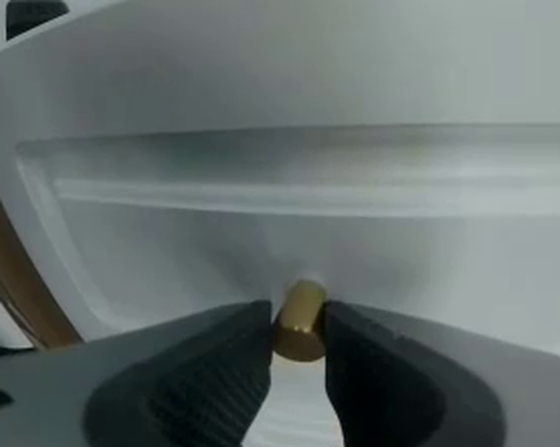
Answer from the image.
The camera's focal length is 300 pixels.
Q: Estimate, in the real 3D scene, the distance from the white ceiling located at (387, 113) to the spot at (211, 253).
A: white ceiling not found
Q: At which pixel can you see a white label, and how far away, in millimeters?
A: no white label visible
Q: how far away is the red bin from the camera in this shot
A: red bin not found
